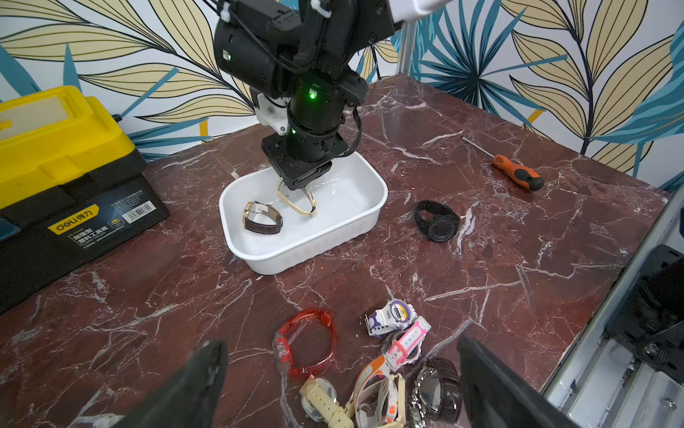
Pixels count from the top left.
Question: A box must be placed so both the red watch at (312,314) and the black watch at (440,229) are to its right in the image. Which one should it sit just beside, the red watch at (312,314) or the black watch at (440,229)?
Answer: the red watch

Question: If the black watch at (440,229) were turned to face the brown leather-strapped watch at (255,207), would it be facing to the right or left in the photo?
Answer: left

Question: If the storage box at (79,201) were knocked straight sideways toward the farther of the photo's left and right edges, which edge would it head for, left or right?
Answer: right

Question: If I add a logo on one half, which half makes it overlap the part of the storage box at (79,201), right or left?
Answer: left

